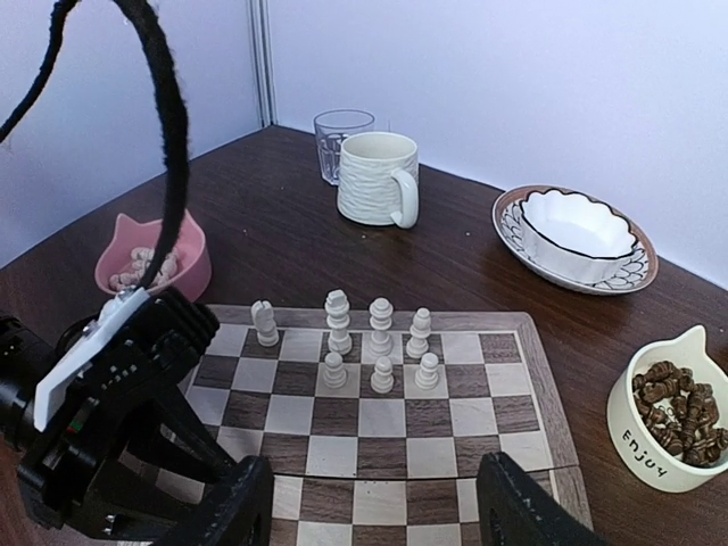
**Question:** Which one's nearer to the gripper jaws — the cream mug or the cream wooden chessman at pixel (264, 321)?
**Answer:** the cream wooden chessman

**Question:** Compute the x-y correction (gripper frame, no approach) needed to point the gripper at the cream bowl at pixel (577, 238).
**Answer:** 24.5 cm to the right, 4.4 cm down

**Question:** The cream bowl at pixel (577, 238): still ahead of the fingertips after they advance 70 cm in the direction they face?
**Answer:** no

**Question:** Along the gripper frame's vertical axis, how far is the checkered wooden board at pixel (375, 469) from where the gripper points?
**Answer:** 10.8 cm down

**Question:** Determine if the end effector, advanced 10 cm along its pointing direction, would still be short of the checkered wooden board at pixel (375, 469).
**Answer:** no

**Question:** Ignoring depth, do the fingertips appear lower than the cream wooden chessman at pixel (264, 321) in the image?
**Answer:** yes

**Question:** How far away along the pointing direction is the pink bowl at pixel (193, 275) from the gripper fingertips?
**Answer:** approximately 25.0 cm

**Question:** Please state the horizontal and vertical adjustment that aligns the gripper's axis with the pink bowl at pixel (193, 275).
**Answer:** 17.1 cm to the left, 5.6 cm down

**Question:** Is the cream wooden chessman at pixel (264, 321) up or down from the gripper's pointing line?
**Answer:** down

